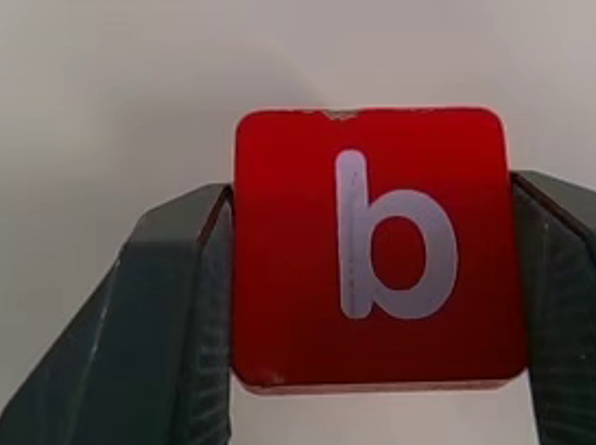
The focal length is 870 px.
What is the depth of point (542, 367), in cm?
8.6
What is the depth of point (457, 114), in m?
0.100
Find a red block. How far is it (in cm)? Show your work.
Location: (376, 262)
Endpoints: (379, 110), (379, 387)
Apparent span = 387 − 110 = 277 px
Actual span ≈ 3.1 cm
Depth = focal length × actual span ÷ apparent span = 870 × 3.1 ÷ 277 = 9.7 cm
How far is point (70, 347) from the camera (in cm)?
6.9
